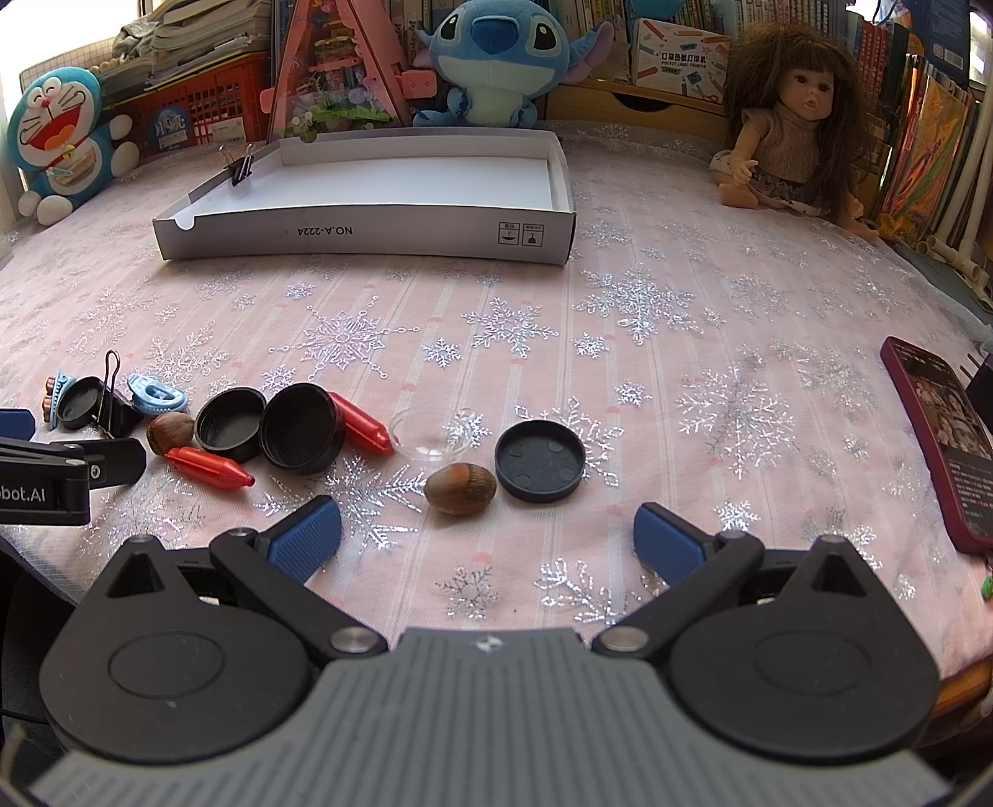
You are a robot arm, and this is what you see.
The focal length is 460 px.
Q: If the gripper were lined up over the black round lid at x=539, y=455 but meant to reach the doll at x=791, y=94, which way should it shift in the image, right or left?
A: right
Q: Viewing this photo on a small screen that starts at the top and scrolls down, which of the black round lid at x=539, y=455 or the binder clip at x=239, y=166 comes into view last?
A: the black round lid
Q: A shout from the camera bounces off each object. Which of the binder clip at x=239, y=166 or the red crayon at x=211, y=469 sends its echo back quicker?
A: the red crayon
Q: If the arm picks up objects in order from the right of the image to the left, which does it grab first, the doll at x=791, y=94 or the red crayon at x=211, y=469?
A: the doll
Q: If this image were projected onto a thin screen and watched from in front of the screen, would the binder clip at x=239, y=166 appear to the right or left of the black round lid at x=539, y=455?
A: left
